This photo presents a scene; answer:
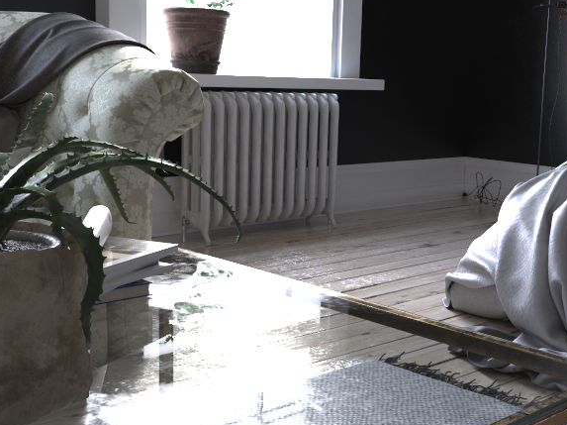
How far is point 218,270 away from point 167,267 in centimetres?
19

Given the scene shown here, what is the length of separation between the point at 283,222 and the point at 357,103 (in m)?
1.04

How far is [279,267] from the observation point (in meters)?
4.28

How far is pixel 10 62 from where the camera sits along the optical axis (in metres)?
3.31

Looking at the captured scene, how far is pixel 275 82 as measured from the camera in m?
5.09

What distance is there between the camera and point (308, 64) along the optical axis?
5.90 meters

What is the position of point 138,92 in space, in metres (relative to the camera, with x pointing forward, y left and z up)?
(2.92, 0.47, 0.39)

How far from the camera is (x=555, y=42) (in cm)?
618

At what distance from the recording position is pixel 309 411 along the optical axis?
1.02 meters

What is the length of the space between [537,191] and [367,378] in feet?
7.81

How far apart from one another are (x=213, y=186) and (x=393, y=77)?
1847 millimetres

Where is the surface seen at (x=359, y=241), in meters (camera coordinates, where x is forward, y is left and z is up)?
(5.01, -0.44, -0.16)

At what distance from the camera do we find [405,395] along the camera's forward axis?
1.07 metres

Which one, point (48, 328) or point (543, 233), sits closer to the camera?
point (48, 328)

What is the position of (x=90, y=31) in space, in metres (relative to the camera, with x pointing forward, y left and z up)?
(3.28, 0.70, 0.66)

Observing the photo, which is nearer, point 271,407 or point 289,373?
point 271,407

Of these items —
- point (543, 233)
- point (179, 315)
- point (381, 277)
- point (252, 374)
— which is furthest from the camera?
point (381, 277)

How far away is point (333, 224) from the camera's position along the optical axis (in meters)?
5.42

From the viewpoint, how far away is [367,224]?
558cm

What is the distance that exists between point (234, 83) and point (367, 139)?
4.91 feet

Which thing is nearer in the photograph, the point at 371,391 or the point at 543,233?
the point at 371,391

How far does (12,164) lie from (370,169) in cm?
515

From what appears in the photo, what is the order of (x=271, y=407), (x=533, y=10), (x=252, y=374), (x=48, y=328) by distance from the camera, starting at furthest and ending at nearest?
(x=533, y=10) → (x=252, y=374) → (x=271, y=407) → (x=48, y=328)
